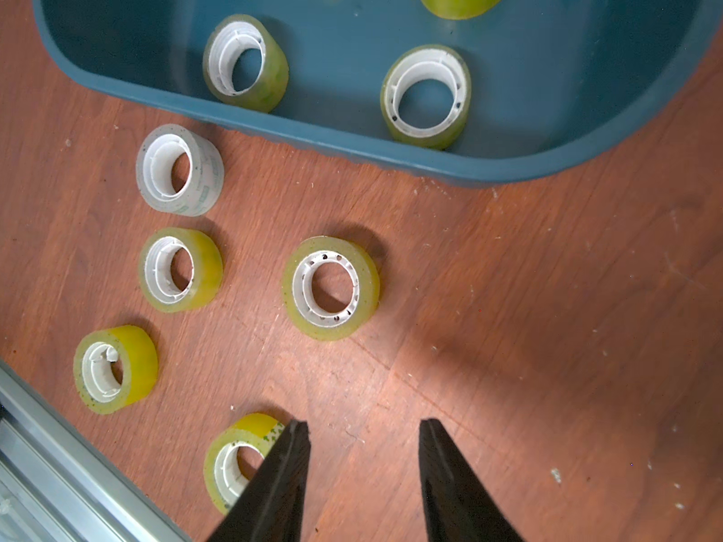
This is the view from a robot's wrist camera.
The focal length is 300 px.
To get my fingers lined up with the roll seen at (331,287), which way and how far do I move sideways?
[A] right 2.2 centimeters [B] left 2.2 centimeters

B

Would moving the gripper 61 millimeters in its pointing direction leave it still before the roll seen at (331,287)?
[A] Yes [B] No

A

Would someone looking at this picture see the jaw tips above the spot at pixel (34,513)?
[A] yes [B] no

A

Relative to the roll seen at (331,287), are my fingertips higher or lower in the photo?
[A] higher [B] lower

B

